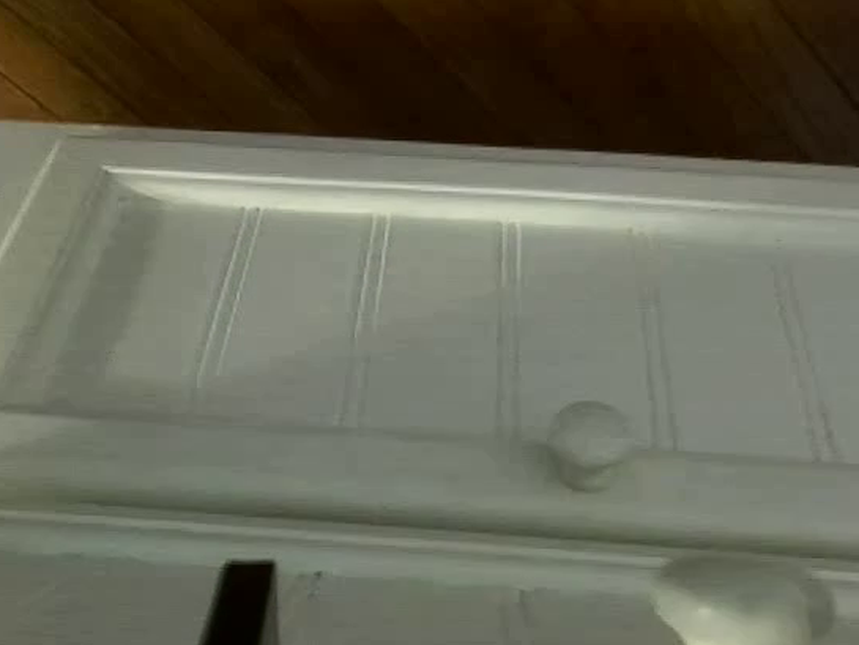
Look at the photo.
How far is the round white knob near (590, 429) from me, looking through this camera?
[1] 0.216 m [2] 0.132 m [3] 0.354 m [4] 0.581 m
3
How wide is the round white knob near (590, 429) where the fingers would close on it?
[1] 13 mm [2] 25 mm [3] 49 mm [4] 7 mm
2
